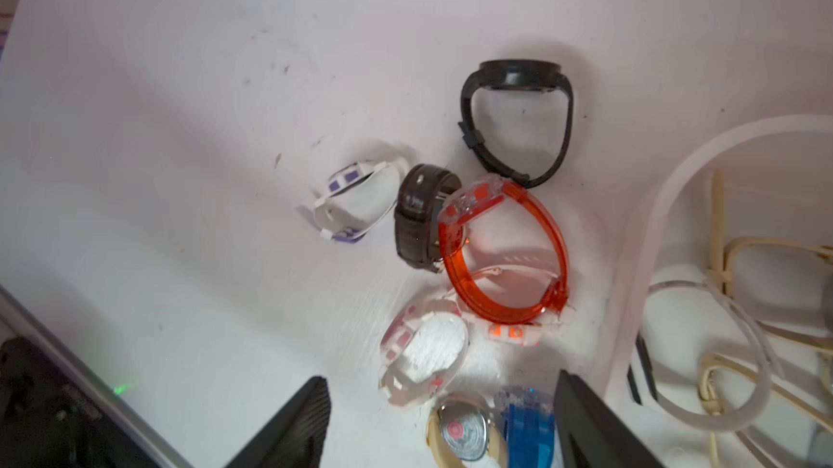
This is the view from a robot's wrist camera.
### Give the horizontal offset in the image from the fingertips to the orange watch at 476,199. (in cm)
1.4 centimetres to the right, approximately.

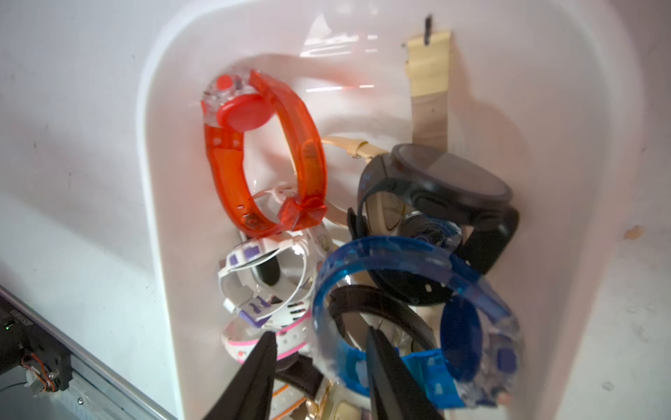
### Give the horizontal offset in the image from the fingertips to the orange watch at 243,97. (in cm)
3.8 centimetres to the left, approximately.

